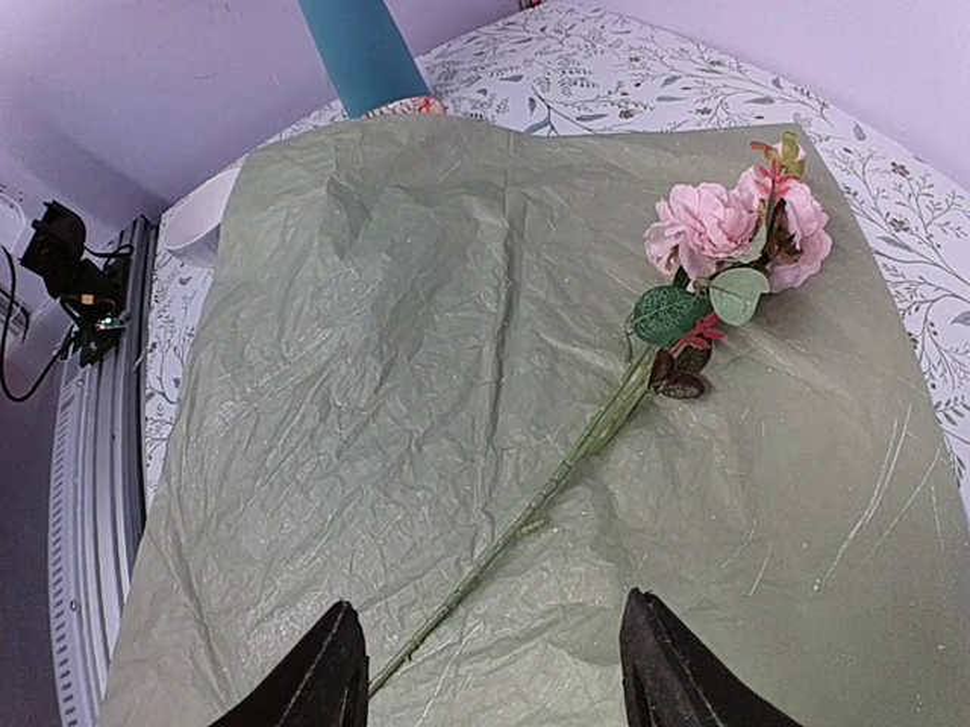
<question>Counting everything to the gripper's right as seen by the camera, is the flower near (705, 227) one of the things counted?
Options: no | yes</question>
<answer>yes</answer>
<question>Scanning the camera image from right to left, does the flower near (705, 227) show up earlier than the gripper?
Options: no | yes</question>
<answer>yes</answer>
